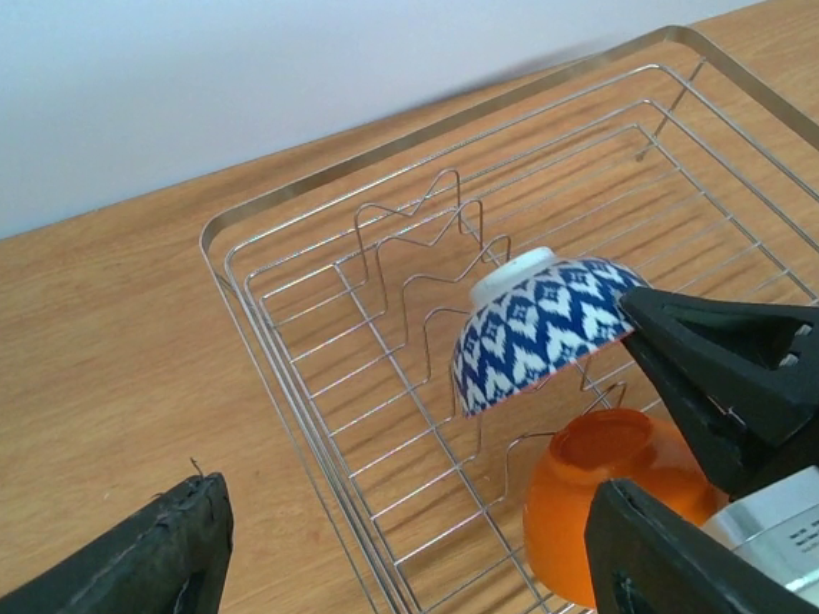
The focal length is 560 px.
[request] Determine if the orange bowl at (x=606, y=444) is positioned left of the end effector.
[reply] no
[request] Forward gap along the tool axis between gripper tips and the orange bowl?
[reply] 15.5 cm
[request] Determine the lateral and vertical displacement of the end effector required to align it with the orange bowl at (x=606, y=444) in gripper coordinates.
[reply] 9.9 cm to the right, 11.2 cm down
